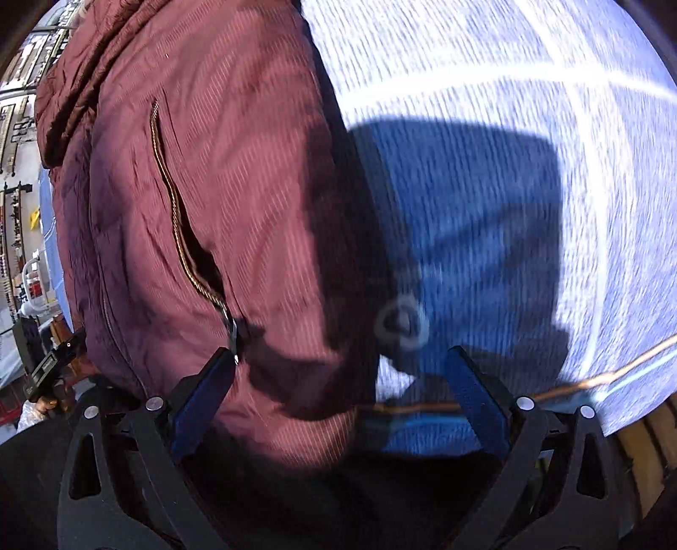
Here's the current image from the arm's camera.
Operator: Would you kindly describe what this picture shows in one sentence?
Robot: A gripper with two dark jaws is held over a maroon jacket-like item with a zipped pocket, which lies on a blue and white cloth.
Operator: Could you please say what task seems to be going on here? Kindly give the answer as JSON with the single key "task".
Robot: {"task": "handling or folding a maroon jacket-like item with a gripper"}
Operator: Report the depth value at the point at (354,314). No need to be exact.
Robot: 98 mm
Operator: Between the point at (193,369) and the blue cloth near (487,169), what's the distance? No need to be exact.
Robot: 194 mm
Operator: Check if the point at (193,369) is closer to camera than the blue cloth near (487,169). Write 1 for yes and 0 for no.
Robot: 0
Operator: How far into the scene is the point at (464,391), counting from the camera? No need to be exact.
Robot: 84 mm
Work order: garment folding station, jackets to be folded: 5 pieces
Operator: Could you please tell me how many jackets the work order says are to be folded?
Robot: The work order says 5 pieces are to be folded.
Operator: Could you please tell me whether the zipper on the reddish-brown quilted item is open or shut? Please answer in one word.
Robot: Open
